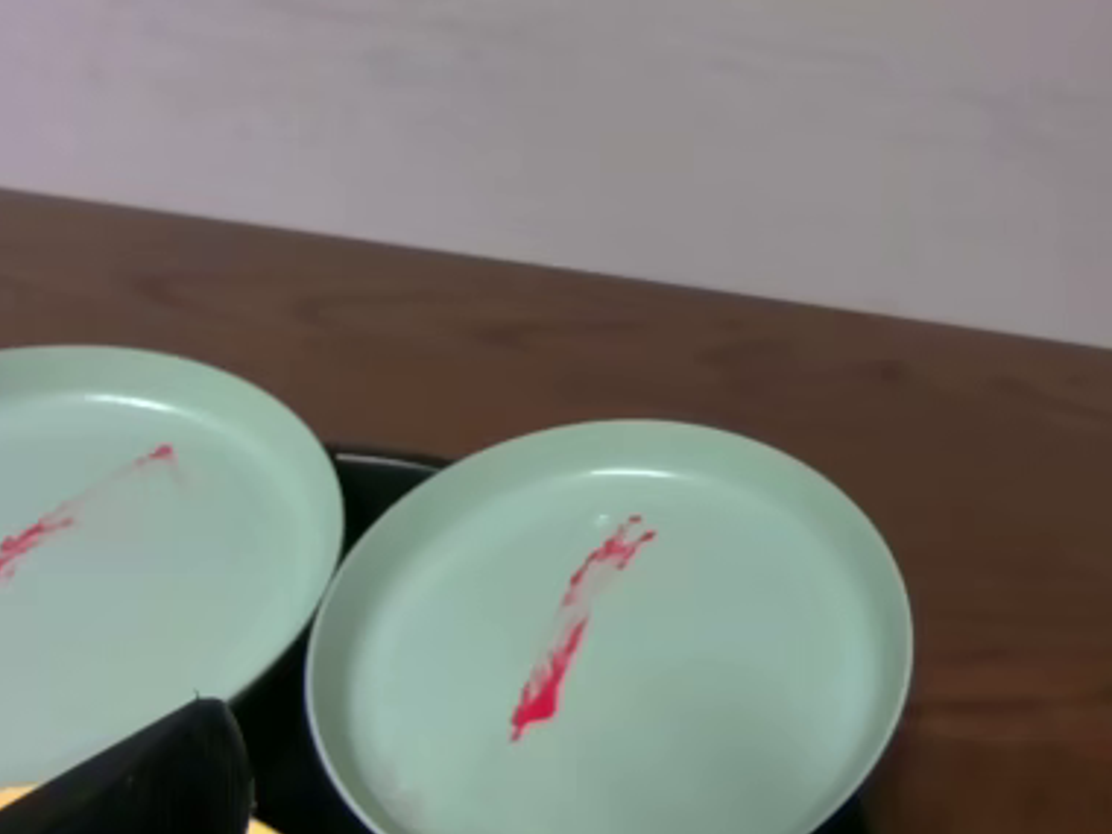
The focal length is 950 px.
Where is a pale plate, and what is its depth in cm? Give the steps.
Position in the image: (709, 741)
Endpoints: (308, 664), (908, 664)
Size in the image = 908 - 308 = 600 px
Real size ≈ 17.6 cm
Depth = focal length × real size / size in the image = 950 × 17.6 / 600 = 27.9 cm
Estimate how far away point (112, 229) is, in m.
0.57
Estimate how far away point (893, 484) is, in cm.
44.3
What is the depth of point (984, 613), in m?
0.37
